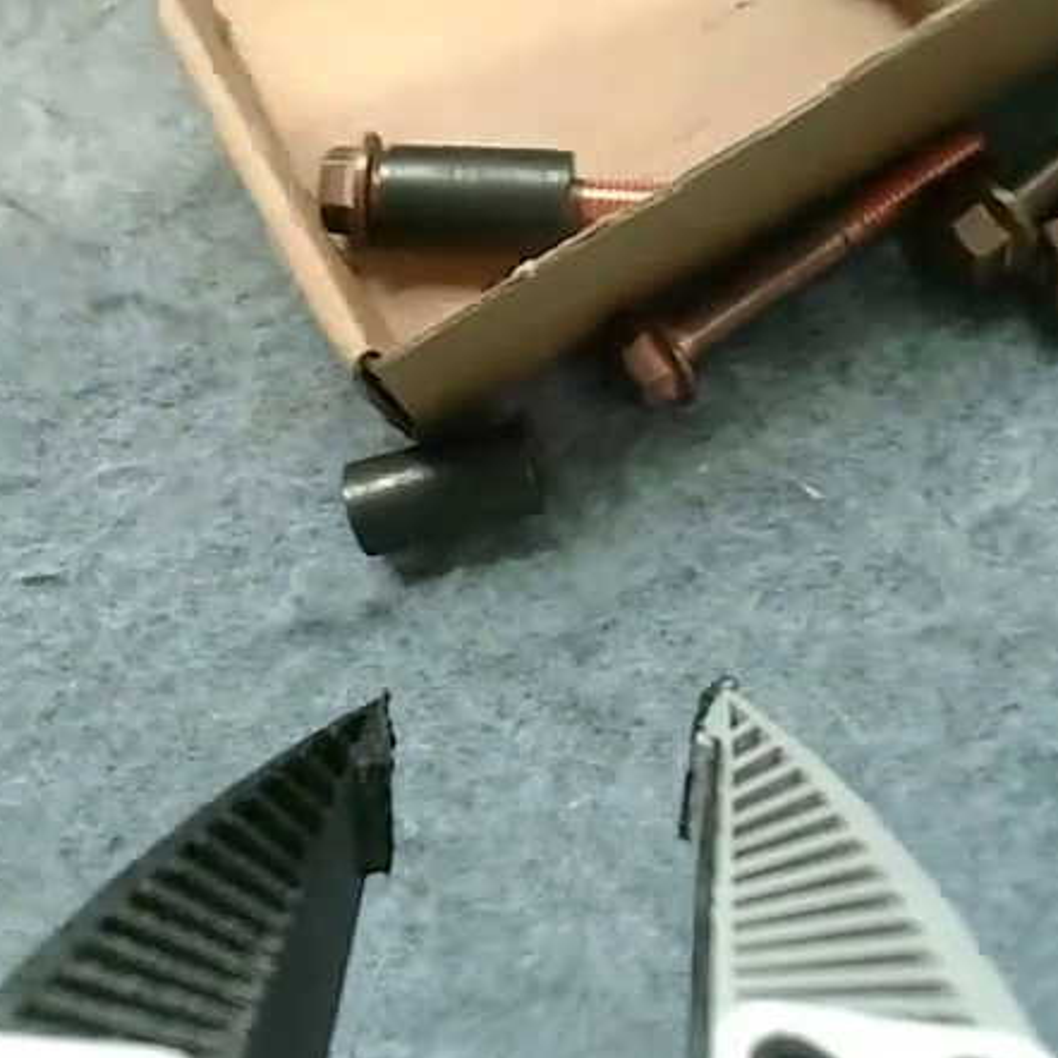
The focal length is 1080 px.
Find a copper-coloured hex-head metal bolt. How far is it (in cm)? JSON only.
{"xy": [664, 350], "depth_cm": 18.6}
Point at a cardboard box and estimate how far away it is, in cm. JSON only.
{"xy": [424, 75], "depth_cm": 21.2}
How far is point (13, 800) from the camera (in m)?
0.215
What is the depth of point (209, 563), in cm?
21.2
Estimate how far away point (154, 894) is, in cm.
9.6
